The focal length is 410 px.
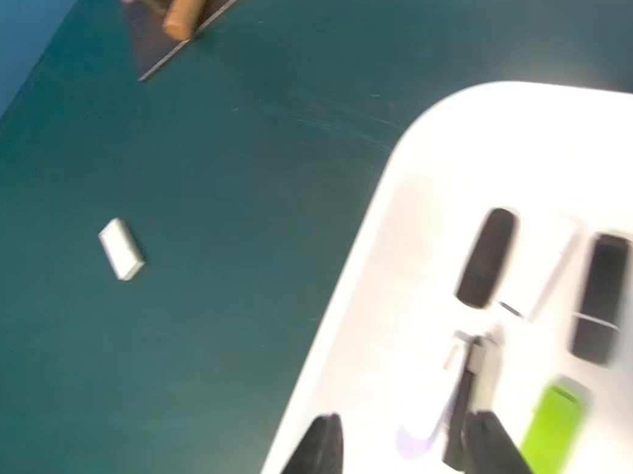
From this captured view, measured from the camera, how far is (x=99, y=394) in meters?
0.34

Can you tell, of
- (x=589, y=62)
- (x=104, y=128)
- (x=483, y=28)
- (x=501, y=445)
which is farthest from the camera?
(x=104, y=128)

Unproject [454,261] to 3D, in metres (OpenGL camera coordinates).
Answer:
(0.079, -0.012, -0.221)

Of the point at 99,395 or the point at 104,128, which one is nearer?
the point at 99,395

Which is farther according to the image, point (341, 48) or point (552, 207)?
point (341, 48)

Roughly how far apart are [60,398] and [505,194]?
1.157 feet

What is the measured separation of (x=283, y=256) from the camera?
0.29m

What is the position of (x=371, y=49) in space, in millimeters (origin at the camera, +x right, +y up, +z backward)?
(45, 140, -316)

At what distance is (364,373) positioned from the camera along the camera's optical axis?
0.644 feet

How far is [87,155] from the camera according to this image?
1.516 ft

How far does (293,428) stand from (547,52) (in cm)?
25.0

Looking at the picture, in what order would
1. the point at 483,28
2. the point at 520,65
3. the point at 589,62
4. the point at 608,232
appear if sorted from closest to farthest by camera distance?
the point at 608,232 < the point at 589,62 < the point at 520,65 < the point at 483,28

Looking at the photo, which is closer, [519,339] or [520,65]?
[519,339]

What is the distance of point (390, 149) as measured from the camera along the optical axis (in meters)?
0.28

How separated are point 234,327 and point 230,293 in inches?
0.92

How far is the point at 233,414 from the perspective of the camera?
0.889 ft

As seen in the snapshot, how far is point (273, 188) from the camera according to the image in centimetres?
31.8

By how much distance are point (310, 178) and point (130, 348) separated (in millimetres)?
179

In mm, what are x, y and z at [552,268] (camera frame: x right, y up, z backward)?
(121, -15, -192)

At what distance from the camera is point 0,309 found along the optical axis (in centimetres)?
43.8

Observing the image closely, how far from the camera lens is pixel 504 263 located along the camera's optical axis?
20.5 centimetres

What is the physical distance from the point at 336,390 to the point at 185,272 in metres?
0.19

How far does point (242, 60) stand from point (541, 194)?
0.30 metres
